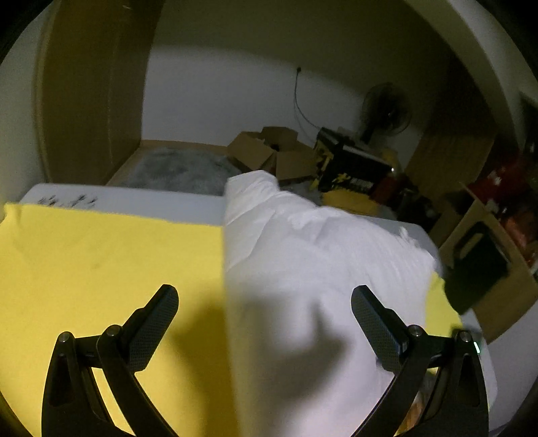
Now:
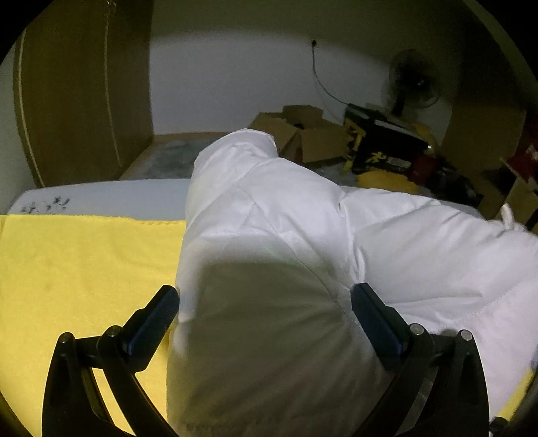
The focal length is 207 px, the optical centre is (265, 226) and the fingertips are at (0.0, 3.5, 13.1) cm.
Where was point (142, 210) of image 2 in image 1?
[167, 214]
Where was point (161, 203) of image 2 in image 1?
[181, 210]
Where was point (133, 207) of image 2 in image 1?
[158, 212]
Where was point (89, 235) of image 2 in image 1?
[116, 232]
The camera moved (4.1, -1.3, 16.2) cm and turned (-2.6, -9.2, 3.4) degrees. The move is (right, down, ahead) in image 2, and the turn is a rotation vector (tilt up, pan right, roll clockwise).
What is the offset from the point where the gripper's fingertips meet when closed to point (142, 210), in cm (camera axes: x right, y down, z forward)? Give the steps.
Same point in image 1: (167, 214)
Lens distortion: too large to triangulate
Depth ≈ 26.8 cm
Right of the camera ≈ -18.4 cm
Down from the camera ≈ -2.4 cm
From the fingertips = (right, down, depth) - fingertips = (-18.4, -2.4, 26.8) - (0.0, 3.5, 13.1) = (-18.4, -5.9, 13.7) cm
Between the fingers? no
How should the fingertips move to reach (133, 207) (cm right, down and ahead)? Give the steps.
Same point in image 1: (158, 212)
Lens distortion: too large to triangulate
Depth ≈ 27.2 cm
Right of the camera ≈ -20.5 cm
Down from the camera ≈ -3.0 cm
From the fingertips = (right, down, depth) - fingertips = (-20.5, -3.0, 27.2) - (0.0, 3.5, 13.1) = (-20.5, -6.5, 14.1) cm
Between the fingers? no
